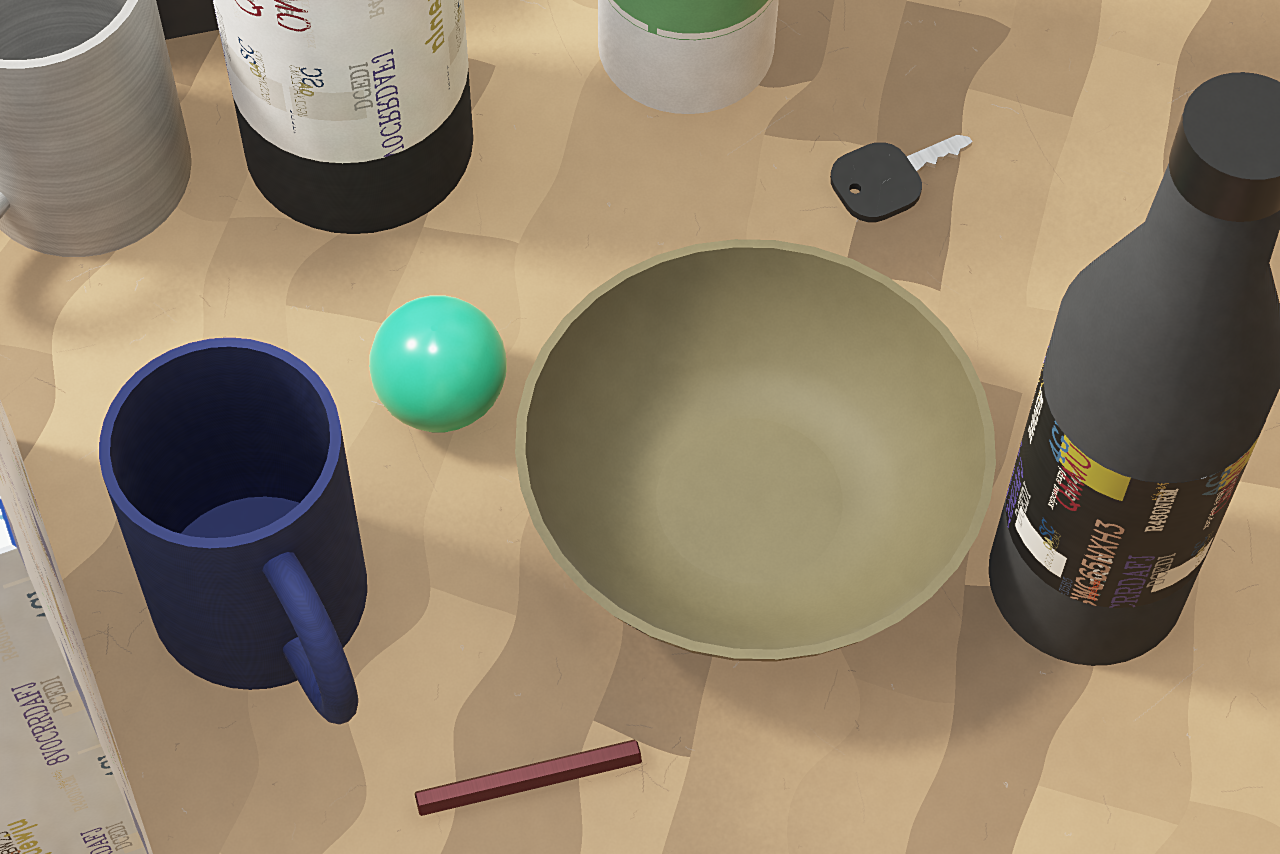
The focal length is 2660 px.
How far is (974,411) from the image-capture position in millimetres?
788

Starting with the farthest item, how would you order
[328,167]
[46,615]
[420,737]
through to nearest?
[328,167], [420,737], [46,615]

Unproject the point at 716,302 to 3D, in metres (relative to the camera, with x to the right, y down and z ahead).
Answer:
(0.024, -0.039, 0.823)

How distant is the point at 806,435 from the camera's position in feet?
2.700

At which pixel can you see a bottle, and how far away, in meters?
(1150, 395), 0.663 meters

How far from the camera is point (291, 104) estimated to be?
80.5 centimetres

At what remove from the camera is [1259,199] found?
604 millimetres

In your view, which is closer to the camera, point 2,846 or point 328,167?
point 2,846

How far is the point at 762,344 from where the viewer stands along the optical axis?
82.8 centimetres

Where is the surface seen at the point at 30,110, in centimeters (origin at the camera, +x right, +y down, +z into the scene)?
(-18.1, -9.4, 78.8)

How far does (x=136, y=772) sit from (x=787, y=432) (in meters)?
0.222

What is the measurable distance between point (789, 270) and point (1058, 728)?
6.34 inches

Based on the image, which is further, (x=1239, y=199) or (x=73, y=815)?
(x=73, y=815)

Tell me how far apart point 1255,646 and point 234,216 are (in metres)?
0.351

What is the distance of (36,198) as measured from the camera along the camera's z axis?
82.9 cm

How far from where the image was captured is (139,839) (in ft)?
2.282

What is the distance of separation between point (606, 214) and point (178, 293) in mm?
140

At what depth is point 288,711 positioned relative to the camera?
2.559 feet

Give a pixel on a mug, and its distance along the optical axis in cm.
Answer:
[230, 476], 79.6 cm
